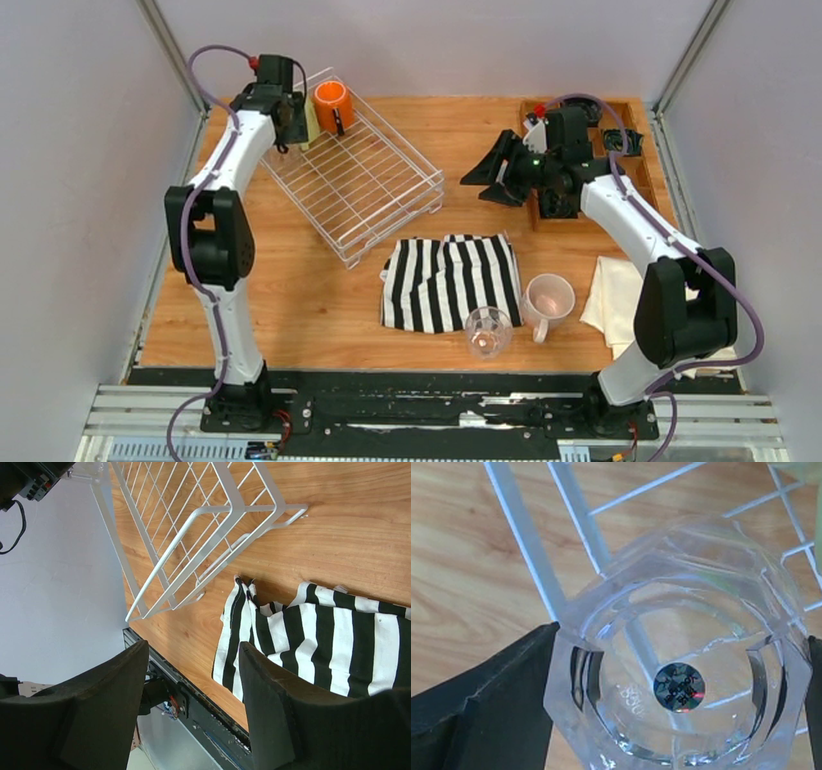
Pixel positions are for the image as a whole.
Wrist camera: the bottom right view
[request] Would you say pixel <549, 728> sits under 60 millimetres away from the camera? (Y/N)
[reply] N
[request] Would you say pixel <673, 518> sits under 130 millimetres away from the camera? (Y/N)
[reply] N
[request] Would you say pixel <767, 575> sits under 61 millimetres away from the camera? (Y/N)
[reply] N
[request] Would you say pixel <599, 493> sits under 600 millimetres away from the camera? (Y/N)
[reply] Y
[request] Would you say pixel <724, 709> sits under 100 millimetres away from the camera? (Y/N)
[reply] N
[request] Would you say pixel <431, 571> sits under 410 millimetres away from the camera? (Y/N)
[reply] Y
